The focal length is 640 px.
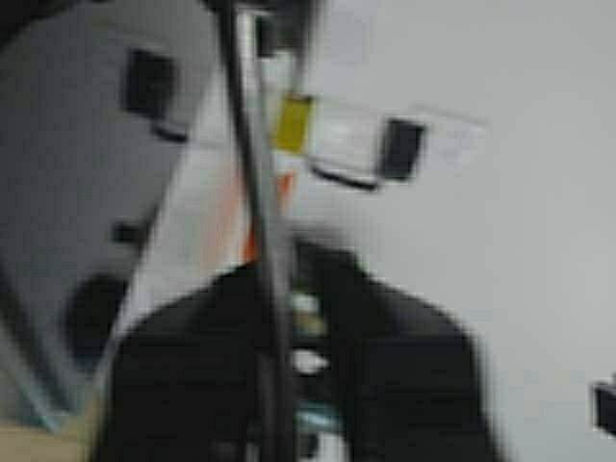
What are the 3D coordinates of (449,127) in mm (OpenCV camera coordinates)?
(226, -195, 1019)

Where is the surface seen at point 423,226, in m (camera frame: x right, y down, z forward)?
(0.226, -0.045, 1.247)

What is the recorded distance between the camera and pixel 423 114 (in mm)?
1001

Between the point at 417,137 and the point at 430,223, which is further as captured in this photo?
the point at 430,223

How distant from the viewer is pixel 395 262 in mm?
1366

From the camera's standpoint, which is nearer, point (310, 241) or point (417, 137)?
point (417, 137)

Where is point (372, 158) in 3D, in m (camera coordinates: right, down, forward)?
(0.084, -0.117, 0.822)

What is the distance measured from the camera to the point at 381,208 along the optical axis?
4.008 feet

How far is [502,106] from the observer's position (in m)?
0.963

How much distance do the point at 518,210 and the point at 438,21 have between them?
1.463ft

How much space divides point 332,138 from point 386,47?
0.594 feet

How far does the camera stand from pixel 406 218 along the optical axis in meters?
1.233

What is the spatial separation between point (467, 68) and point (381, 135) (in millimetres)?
200

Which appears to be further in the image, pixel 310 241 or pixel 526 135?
pixel 310 241

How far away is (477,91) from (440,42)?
0.363ft

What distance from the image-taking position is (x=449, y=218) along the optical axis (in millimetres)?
1210

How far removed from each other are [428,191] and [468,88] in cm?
25.1

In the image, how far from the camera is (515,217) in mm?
1178

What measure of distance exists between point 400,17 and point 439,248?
0.564 m

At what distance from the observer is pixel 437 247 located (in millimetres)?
1294

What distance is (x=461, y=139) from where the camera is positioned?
3.399 feet
